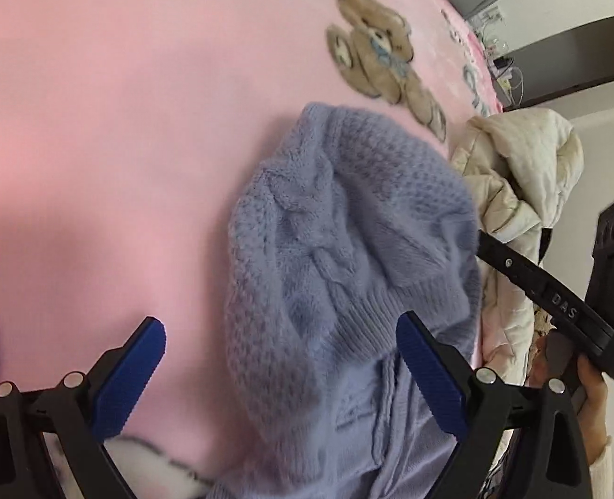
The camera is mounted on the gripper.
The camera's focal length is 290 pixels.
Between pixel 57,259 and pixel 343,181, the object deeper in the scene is pixel 343,181.
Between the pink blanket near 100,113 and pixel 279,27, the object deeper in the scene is pixel 279,27.
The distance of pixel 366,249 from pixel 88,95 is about 0.16m.
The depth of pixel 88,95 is 0.10m.
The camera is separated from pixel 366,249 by 0.14m.
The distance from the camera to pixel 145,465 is 0.10m.
